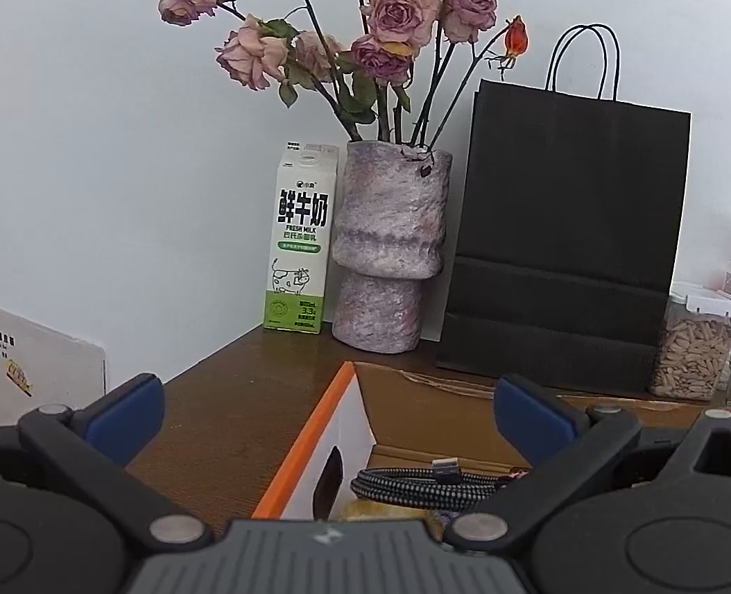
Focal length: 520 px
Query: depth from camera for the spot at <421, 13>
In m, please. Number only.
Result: 0.443
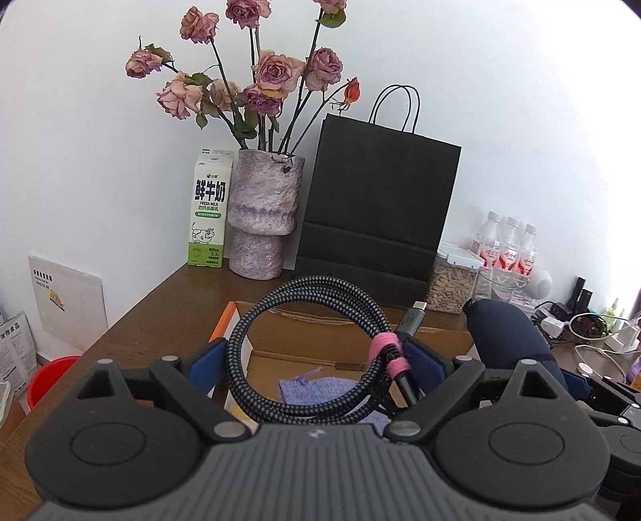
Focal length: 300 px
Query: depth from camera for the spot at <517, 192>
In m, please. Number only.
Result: 0.590
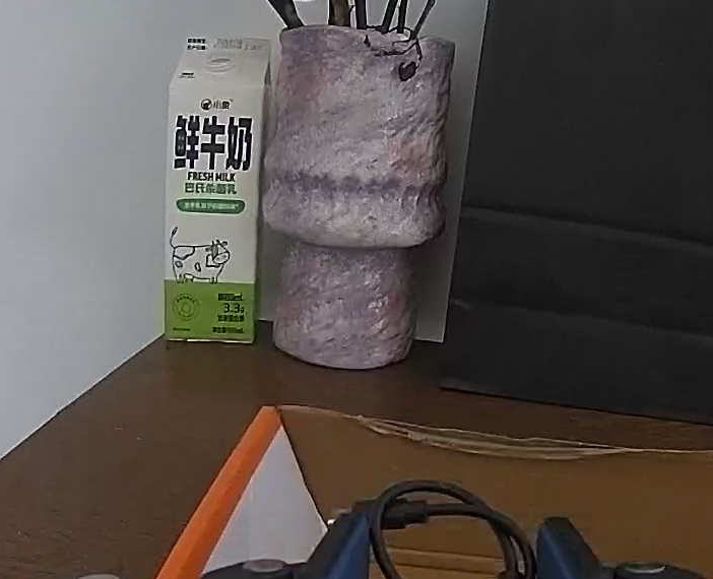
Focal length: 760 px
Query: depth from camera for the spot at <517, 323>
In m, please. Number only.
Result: 0.513
